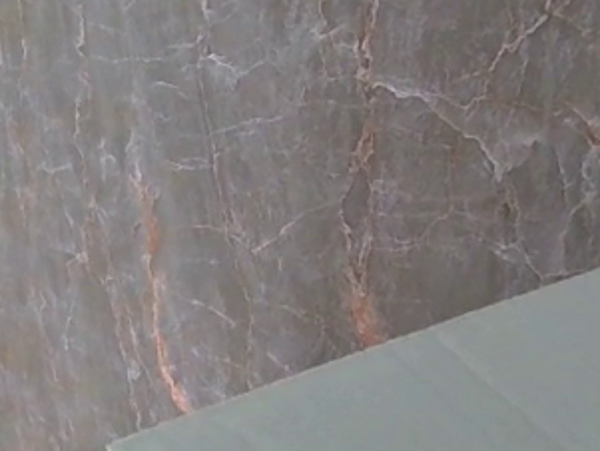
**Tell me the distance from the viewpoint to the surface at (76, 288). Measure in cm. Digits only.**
33.1

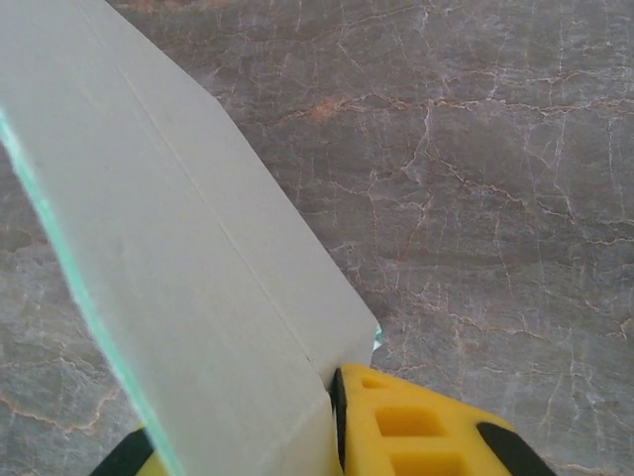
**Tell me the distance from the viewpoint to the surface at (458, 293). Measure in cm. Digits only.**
20.0

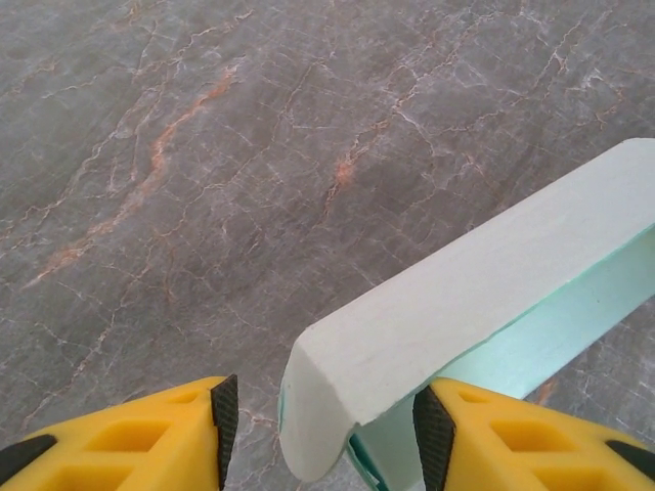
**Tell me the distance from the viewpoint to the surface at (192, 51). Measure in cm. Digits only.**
27.0

